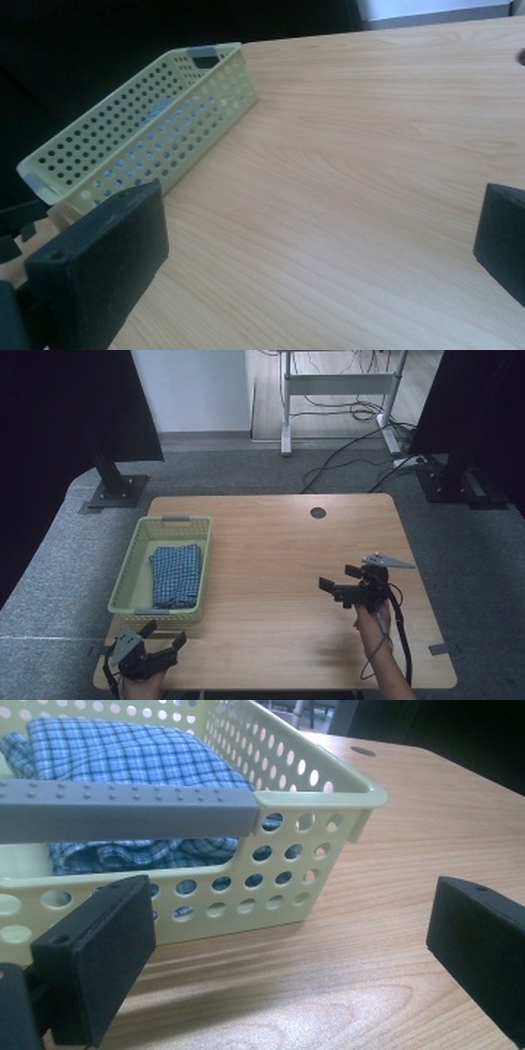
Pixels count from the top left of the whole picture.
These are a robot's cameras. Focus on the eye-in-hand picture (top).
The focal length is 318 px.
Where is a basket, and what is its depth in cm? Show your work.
Position in the image: (134, 139)
Endpoints: (53, 206), (244, 64)
Apparent size = √((244 − 53)² + (206 − 64)²) = 238 px
True size ≈ 27.5 cm
Depth = focal length × true size / apparent size = 318 × 27.5 / 238 = 36.7 cm
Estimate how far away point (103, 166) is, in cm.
32.2
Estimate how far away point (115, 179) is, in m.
0.338
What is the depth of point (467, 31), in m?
0.389
